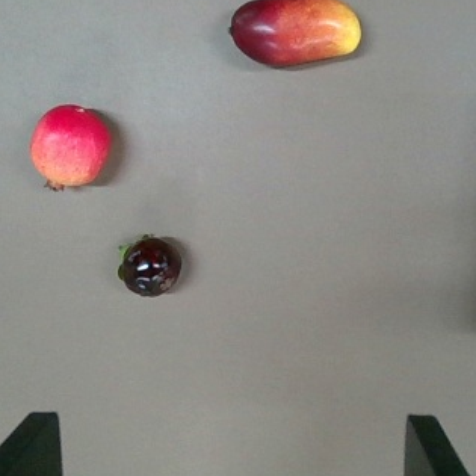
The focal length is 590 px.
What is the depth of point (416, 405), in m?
0.642
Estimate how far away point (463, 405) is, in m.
0.639
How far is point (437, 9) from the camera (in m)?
0.577
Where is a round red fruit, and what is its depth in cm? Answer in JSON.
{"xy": [71, 135], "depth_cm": 55.1}
